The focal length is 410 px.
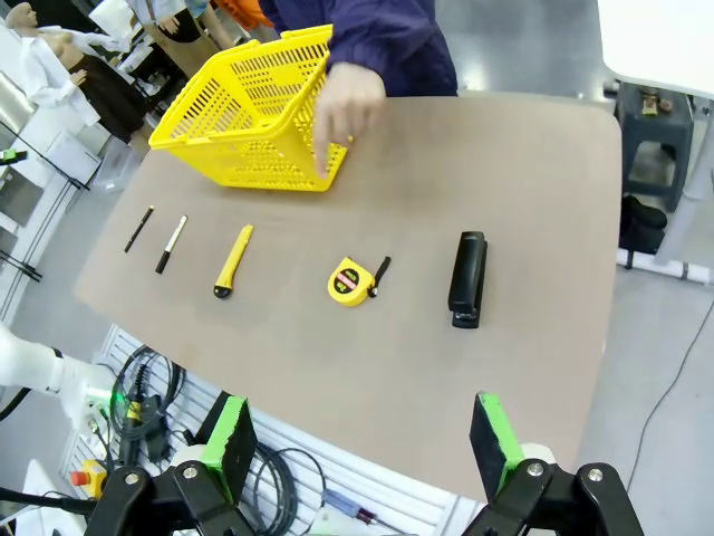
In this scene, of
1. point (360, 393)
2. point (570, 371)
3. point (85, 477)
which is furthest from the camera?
point (85, 477)

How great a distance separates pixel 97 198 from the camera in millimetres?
2742

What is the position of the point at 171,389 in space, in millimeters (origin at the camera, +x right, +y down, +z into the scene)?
(-324, 197, 674)

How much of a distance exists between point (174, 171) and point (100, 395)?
555 mm

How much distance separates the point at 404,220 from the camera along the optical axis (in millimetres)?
527

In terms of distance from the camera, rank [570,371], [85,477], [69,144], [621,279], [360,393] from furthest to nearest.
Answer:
[69,144] → [621,279] → [85,477] → [360,393] → [570,371]

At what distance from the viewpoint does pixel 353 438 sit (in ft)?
1.443

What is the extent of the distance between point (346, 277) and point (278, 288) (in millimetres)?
139

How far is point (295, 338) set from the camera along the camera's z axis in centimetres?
53.6

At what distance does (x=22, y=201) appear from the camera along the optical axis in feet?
8.809

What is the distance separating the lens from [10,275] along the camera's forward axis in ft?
8.933

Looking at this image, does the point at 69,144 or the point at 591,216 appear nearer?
the point at 591,216

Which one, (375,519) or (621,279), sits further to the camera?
(621,279)

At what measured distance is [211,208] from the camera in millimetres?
753

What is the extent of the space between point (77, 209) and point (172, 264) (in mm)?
3031

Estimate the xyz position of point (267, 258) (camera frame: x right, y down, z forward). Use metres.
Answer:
(-0.128, -0.034, 0.622)

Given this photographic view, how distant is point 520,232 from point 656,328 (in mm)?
692

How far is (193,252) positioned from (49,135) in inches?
121.47

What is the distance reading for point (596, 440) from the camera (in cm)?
76.9

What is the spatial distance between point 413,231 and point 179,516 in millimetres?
461

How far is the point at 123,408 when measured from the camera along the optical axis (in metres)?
0.749

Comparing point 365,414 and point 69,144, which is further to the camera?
point 69,144

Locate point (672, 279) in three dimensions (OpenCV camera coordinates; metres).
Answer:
(0.833, -0.003, 0.817)
